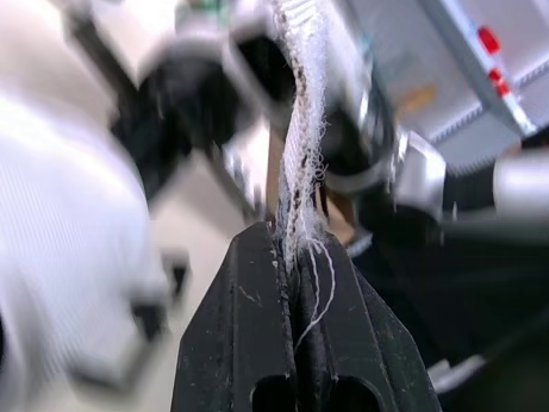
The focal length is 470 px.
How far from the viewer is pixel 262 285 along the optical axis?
0.233 ft

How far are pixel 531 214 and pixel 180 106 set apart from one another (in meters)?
0.265

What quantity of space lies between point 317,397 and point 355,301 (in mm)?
15

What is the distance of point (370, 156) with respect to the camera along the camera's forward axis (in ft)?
0.854

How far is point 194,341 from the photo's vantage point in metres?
0.064

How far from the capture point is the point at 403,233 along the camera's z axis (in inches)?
14.60

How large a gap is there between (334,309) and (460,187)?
31.9 cm

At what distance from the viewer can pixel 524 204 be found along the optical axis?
33.7cm

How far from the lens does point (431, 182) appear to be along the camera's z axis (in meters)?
0.365

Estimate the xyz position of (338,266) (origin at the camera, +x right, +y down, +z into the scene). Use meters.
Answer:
(0.010, 0.010, 0.076)

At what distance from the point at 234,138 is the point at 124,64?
2.37 inches

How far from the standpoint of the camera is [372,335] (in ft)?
0.214

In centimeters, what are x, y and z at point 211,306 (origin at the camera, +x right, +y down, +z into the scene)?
(-1.0, 1.5, 7.0)

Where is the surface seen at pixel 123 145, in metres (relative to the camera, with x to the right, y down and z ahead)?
(-0.061, -0.024, 0.184)

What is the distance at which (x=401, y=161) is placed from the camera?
0.368 metres

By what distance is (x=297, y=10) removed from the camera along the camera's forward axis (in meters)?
0.071
